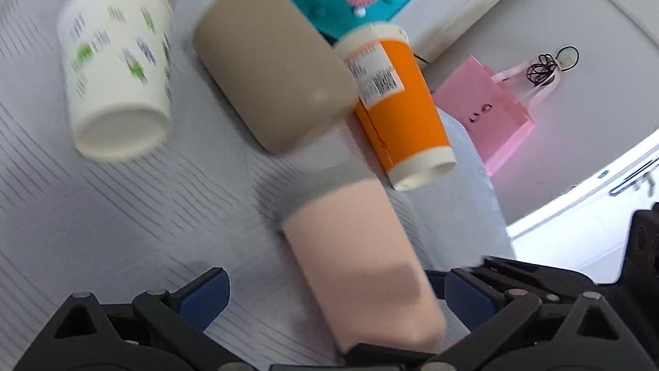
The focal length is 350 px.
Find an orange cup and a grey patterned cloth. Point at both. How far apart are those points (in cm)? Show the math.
Orange cup: pixel (395, 108), depth ≈ 26.3 cm
Grey patterned cloth: pixel (54, 223), depth ≈ 11.7 cm
Offset across the image ≈ 19.2 cm
Depth offset = 26.3 - 11.7 = 14.6 cm
Total distance = √(offset across the image² + depth offset²) = √(19.2² + 14.6²) = 24.1 cm
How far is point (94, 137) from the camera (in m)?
0.13
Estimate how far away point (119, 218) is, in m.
0.14
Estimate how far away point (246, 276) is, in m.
0.17
